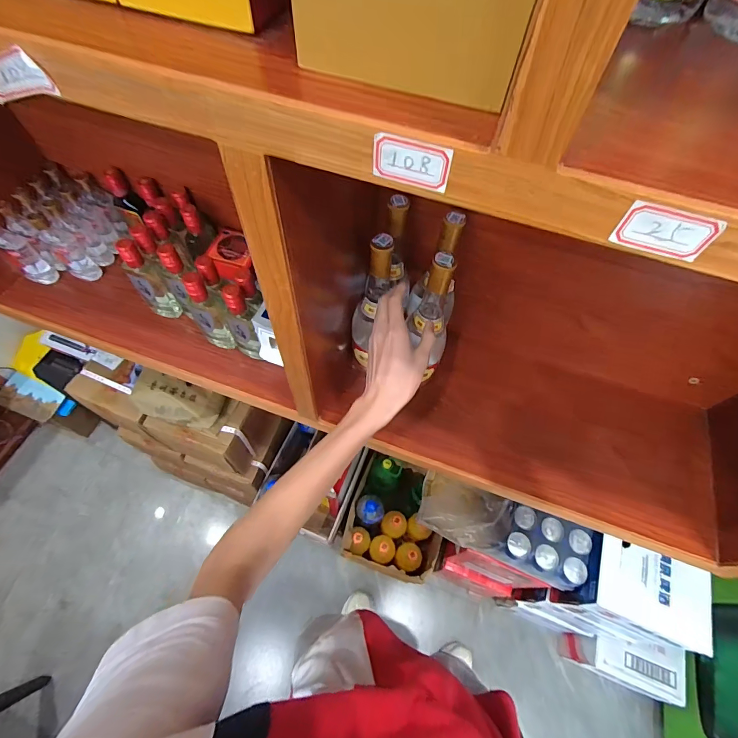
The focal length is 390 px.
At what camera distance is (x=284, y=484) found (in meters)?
0.437

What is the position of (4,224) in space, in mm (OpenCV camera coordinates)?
(-647, -256, 692)

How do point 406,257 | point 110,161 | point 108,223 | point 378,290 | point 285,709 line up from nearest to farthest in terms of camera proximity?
point 285,709 < point 378,290 < point 406,257 < point 110,161 < point 108,223

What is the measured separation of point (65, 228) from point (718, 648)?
189.7 centimetres

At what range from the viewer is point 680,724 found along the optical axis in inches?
44.68

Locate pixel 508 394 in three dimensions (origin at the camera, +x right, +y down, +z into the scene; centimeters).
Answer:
(23.3, 4.3, 65.1)

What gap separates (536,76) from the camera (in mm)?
164

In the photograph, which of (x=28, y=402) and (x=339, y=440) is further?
(x=28, y=402)

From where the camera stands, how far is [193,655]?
291 mm

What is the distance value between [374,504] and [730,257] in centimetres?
119.7

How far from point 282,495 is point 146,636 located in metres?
0.162

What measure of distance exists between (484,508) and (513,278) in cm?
63.8

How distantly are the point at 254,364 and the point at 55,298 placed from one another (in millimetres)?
421

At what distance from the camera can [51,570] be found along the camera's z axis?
1359 millimetres

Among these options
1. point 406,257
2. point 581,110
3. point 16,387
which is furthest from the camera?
point 16,387

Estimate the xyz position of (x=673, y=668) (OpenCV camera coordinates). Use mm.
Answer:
(901, 884, 1151)

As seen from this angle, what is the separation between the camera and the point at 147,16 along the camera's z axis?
0.827ft

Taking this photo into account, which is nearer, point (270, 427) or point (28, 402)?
point (270, 427)

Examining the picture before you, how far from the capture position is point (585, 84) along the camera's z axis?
0.160 metres

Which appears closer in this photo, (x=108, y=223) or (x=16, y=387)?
(x=108, y=223)

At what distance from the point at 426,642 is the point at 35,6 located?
5.500 ft

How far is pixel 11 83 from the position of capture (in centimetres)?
25.2

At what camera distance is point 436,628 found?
1.378m
